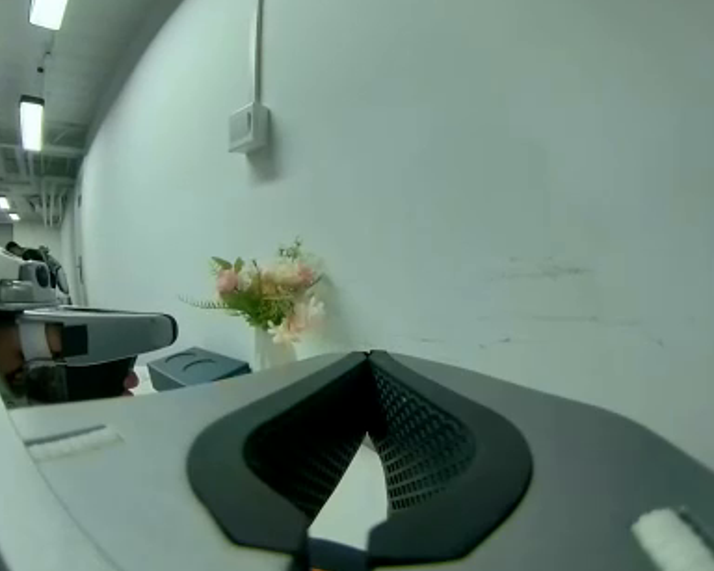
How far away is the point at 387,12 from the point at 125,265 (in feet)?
5.29

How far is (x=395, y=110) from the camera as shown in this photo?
1.138 ft

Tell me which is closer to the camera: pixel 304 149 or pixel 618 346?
pixel 618 346

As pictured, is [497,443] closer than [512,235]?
Yes

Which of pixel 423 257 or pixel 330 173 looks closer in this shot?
pixel 423 257

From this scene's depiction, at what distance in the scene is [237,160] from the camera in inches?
22.25

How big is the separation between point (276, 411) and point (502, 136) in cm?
35.3

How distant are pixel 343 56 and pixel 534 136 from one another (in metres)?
0.34

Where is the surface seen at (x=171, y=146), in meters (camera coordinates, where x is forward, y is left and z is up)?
(0.761, 0.626, 0.430)

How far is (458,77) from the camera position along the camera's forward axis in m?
0.29

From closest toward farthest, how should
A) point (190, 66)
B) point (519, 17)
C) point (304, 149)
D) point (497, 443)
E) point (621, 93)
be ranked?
1. point (497, 443)
2. point (621, 93)
3. point (519, 17)
4. point (304, 149)
5. point (190, 66)

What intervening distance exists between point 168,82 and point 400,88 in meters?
1.01

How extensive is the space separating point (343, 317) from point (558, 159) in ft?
1.27

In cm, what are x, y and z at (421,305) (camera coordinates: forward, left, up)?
(39.0, -8.9, -3.0)

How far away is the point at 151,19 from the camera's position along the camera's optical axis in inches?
36.18

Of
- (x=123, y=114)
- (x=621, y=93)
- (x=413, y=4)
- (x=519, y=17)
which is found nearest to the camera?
(x=621, y=93)

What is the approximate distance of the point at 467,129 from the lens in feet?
0.98

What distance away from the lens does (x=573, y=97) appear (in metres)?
0.22

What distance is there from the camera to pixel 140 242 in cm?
104.2

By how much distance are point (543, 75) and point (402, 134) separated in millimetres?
203

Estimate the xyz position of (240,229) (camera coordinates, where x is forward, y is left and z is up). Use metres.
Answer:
(0.590, 0.259, 0.116)

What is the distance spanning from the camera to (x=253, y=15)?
18.17 inches

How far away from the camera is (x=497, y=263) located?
12.62 inches
